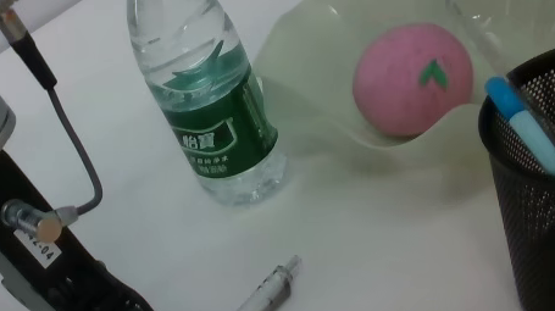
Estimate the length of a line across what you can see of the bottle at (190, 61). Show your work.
Real size ≈ 5.6 cm
Opposite edges: (147, 82), (238, 39)
Apparent size = √((238 - 147)² + (82 - 39)²) = 101 px
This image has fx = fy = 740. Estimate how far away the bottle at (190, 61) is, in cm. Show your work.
Depth = focal length × real size / apparent size = 740 × 5.6 / 101 = 41.0 cm
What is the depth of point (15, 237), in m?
0.271
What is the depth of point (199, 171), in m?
0.455
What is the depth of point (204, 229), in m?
0.465
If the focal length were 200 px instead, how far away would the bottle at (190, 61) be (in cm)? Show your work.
Depth = focal length × real size / apparent size = 200 × 5.6 / 101 = 11.1 cm
